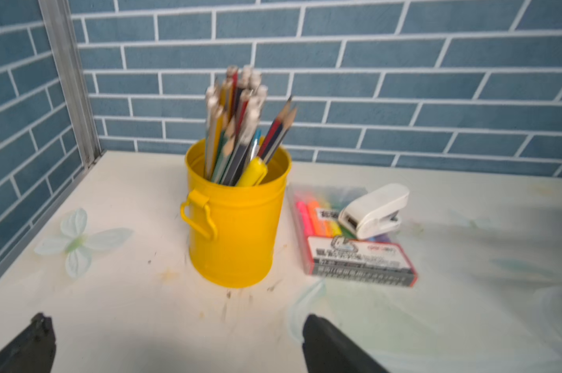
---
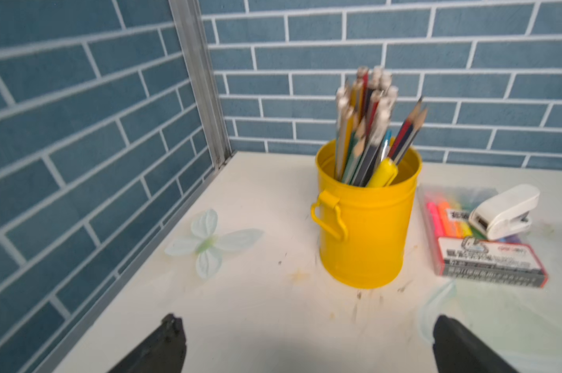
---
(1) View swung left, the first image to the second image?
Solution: yes
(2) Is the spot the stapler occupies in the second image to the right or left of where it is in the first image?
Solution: right
